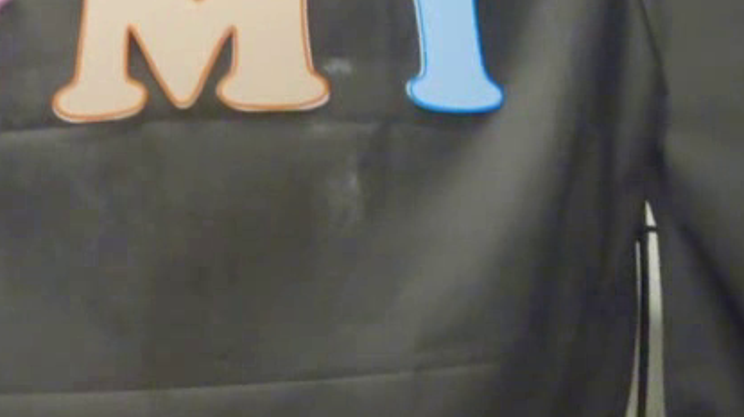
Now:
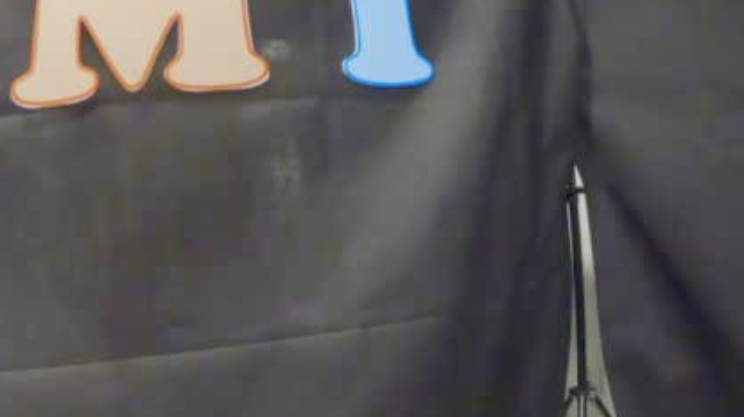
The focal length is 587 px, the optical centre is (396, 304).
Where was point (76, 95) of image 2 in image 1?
[122, 110]
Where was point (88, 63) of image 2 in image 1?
[136, 76]
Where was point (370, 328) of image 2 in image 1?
[425, 367]
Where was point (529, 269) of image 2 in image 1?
[595, 309]
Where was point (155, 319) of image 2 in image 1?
[198, 348]
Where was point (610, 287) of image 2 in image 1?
[677, 333]
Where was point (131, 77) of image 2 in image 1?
[182, 93]
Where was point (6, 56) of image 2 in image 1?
[50, 66]
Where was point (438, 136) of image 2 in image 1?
[505, 167]
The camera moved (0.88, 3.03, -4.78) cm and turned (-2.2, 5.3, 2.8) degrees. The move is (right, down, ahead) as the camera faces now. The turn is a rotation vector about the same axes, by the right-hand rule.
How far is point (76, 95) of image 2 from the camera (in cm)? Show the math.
In image 1: (122, 110)
Lens distortion: too large to triangulate
Depth by eye ≈ 67.4 cm
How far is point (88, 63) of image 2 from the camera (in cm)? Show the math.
In image 1: (136, 76)
Lens distortion: too large to triangulate
Depth by eye ≈ 67.3 cm
